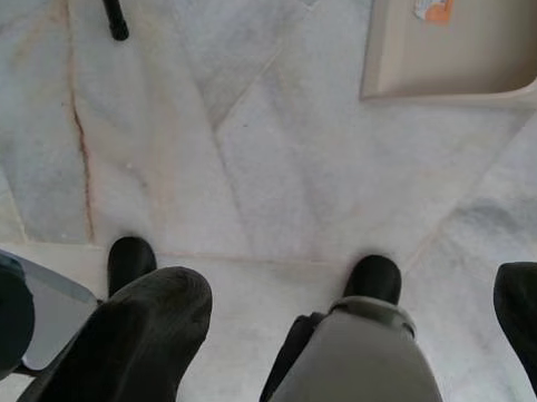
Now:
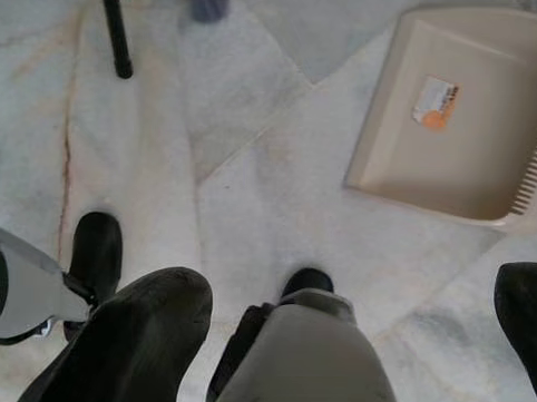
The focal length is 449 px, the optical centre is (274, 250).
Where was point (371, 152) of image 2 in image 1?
[381, 58]
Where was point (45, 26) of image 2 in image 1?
[31, 6]
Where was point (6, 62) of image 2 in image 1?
[0, 51]
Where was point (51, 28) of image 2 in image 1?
[39, 7]
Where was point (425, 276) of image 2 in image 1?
[460, 171]
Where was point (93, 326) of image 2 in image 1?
on the gripper
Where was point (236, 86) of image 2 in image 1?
[234, 24]
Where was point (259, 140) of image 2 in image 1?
[267, 73]
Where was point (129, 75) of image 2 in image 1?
[126, 36]
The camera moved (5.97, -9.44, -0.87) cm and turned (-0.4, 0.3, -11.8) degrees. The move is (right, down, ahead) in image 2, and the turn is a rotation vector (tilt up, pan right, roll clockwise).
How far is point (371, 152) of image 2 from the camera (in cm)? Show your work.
Match in image 1: (381, 58)
Lens distortion: small
With the camera's turn undone = (381, 58) rotated by (0.4, -0.3, 11.8) degrees = (416, 80)
Parallax in y = 80 - 152 = -72 px
Pixels from centre = 80 - 250 = -170 px
Depth = (focal length · move down - pixels from centre · move ahead) / parallax = (449 · (-9.44) - (-170) · (-0.87)) / (-72) = (-4238.56 - 147.9) / (-72) = -4386.46 / (-72) = 60.9 cm
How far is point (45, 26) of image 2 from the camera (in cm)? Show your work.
Match in image 1: (31, 6)
Lens distortion: small
With the camera's turn undone = (31, 6) rotated by (0.4, -0.3, 11.8) degrees = (83, -44)
Parallax in y = -44 - 26 = -70 px
Pixels from centre = -44 - 250 = -294 px
Depth = (focal length · move down - pixels from centre · move ahead) / parallax = (449 · (-9.44) - (-294) · (-0.87)) / (-70) = (-4238.56 - 255.78) / (-70) = -4494.34 / (-70) = 64.2 cm
